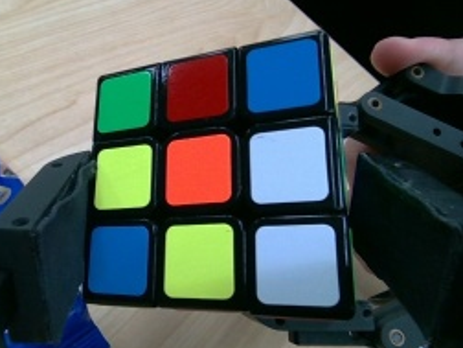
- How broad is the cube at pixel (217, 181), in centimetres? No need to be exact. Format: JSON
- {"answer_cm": 6}
